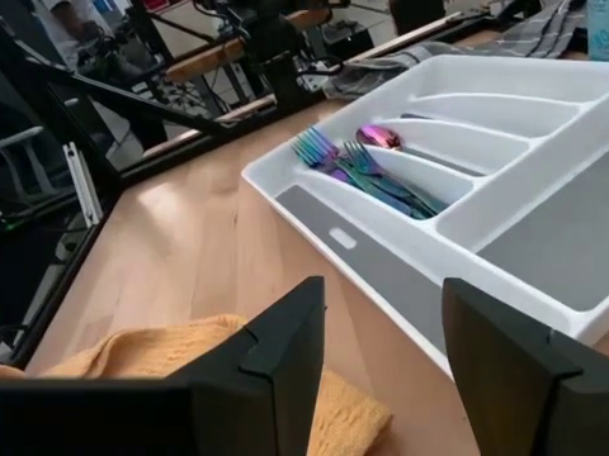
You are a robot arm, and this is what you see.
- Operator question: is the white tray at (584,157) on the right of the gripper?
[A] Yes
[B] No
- A
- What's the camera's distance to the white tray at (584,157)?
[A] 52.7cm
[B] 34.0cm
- B
